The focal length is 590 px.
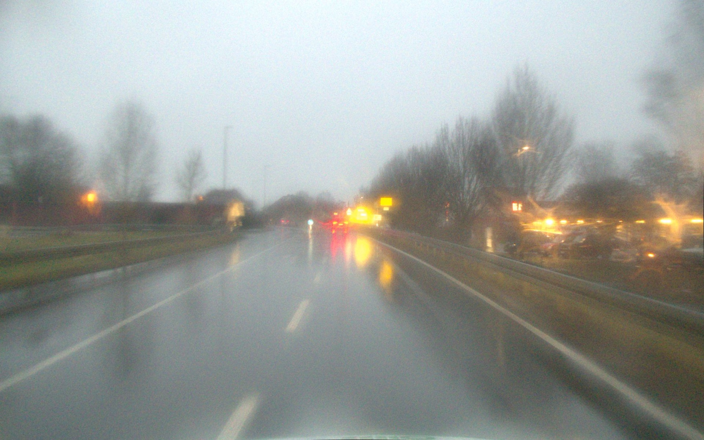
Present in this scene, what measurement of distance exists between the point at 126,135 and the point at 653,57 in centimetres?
2612

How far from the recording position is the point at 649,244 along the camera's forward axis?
482 inches

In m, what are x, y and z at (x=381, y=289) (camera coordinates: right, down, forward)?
(1.94, 5.67, 48.33)

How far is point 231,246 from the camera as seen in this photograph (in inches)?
2803

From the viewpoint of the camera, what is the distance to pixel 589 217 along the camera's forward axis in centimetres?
3452

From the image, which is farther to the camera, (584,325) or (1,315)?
(1,315)

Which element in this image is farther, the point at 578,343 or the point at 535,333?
the point at 535,333

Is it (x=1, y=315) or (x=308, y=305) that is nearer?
(x=308, y=305)

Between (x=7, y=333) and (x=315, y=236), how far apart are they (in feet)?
187

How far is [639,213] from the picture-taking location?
1227 centimetres

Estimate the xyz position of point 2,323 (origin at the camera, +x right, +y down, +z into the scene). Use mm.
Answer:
(-7654, 2193, 12753)

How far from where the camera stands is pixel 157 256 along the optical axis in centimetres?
2615

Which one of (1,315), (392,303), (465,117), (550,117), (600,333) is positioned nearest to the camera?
(600,333)

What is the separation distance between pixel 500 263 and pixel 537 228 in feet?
32.3

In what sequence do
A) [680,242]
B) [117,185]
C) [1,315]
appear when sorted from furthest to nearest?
1. [117,185]
2. [1,315]
3. [680,242]

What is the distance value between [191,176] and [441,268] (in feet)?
105

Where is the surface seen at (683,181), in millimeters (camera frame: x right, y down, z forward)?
(6255, -636, 11363)

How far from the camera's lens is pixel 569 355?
6971mm

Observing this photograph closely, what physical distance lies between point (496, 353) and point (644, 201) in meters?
4.41

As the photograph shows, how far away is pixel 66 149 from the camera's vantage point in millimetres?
49844

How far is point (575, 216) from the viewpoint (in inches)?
1398

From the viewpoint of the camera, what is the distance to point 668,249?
1226 cm

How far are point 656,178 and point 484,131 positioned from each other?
39.3ft
